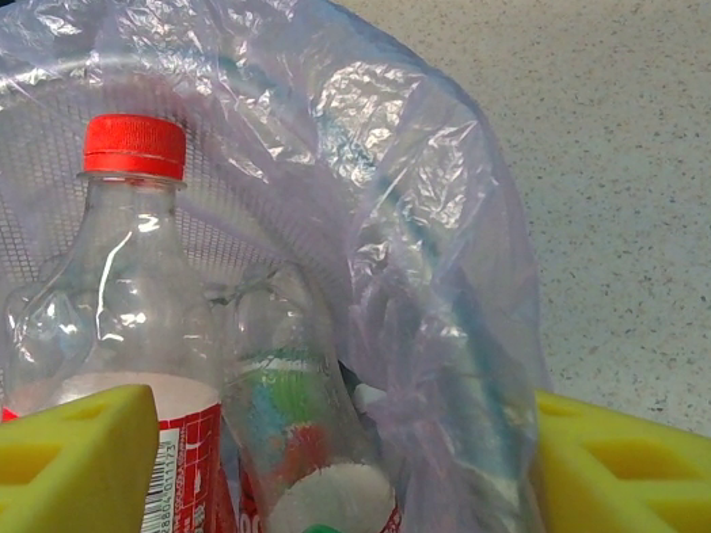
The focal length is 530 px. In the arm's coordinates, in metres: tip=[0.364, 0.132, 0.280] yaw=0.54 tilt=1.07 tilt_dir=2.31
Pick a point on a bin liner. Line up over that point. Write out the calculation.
Bin liner: at (343, 160)
Where the gripper would land: (477, 509)
Error right in the picture ≈ 0.013 m (measured in the arm's xy plane; from this camera angle, the point appears left of the landing spot)
Error up in the picture ≈ 0.038 m
Picture right, in the arm's axes = (cos(yaw), sin(yaw)) = (cos(0.54), sin(0.54)) = (0.858, 0.514)
Picture up, in the arm's axes = (-sin(yaw), cos(yaw)) = (-0.514, 0.858)
Move = error right * picture right + error up * picture up = 0.013 * (0.858, 0.514) + 0.038 * (-0.514, 0.858) = (-0.008, 0.039) m
Goal = tip + move = (0.364, 0.132) + (-0.008, 0.039) = (0.356, 0.171) m
Distance to move = sqrt((-0.008)^2 + 0.039^2) = 0.040 m
Lined up to begin with (within 0.02 m)? 0.040 >= 0.02, so no
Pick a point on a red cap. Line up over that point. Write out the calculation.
Red cap: at (124, 141)
Where the gripper would land: (477, 509)
Error right in the picture ≈ -0.060 m
Error up in the picture ≈ 0.081 m
Picture right, in the arm's axes = (cos(yaw), sin(yaw)) = (cos(0.54), sin(0.54)) = (0.858, 0.514)
Picture up, in the arm's axes = (-sin(yaw), cos(yaw)) = (-0.514, 0.858)
Move = error right * picture right + error up * picture up = -0.060 * (0.858, 0.514) + 0.081 * (-0.514, 0.858) = (-0.093, 0.039) m
Goal = tip + move = (0.364, 0.132) + (-0.093, 0.039) = (0.271, 0.171) m
Distance to move = sqrt((-0.093)^2 + 0.039^2) = 0.101 m
Lined up to begin with (within 0.02 m)? 0.101 >= 0.02, so no
